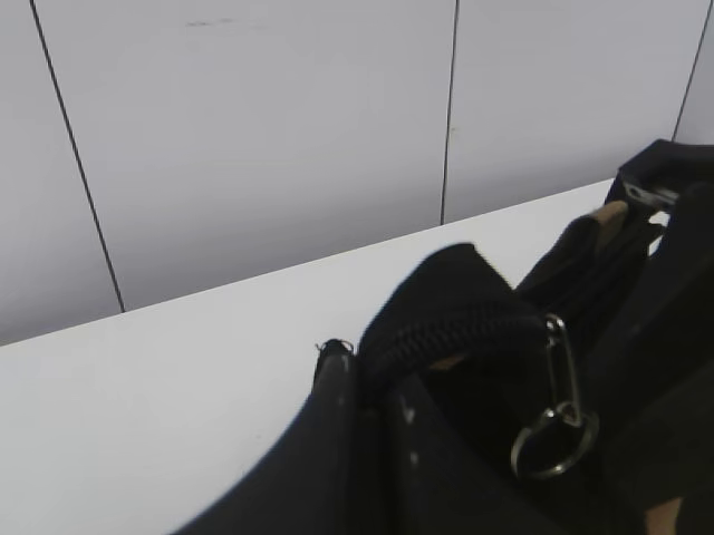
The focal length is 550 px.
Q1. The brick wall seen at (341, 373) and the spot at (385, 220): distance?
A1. not in this picture

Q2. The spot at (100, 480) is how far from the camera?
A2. 357 millimeters

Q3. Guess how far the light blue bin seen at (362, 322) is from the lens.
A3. no light blue bin visible

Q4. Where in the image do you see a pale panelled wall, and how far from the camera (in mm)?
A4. (280, 134), 554 millimeters

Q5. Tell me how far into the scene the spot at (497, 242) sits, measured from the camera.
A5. 587 millimeters

